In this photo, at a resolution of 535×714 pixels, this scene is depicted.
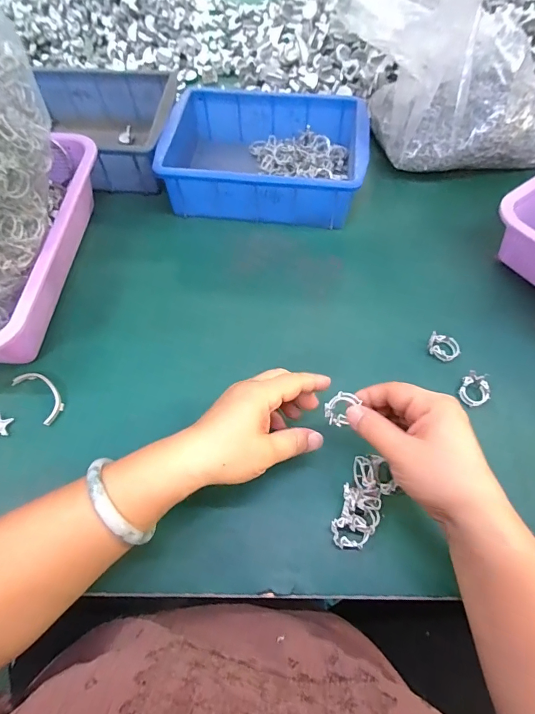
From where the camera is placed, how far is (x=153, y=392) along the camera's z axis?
38.6cm

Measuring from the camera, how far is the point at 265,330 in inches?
16.37

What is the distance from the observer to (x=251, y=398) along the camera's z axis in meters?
0.290

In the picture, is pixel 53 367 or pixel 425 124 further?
pixel 425 124

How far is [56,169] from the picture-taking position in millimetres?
470

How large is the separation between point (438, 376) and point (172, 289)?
0.294 meters

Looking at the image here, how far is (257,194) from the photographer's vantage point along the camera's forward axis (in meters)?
0.460

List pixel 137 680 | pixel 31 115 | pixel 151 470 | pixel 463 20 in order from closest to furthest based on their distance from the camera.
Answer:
pixel 137 680, pixel 151 470, pixel 31 115, pixel 463 20

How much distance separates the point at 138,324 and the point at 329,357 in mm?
204

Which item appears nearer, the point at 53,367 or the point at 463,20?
the point at 53,367

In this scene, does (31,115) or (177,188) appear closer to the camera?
(31,115)

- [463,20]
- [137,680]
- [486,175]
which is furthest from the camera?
[486,175]

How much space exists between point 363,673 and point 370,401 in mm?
172

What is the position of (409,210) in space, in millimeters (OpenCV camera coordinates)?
(184, -191, 509)

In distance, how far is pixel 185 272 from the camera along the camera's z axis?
44.2 centimetres

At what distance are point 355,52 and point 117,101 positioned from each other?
360 millimetres

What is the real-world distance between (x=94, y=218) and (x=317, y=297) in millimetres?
305

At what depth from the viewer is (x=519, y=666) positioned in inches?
9.20

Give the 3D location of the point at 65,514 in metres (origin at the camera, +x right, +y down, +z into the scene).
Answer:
(-0.134, 0.104, 0.260)

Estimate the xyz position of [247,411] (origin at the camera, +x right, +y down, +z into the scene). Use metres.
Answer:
(-0.015, 0.040, 0.286)

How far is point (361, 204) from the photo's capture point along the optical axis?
0.511 m

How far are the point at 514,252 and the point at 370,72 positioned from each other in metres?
0.353

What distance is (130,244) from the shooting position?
0.468 m
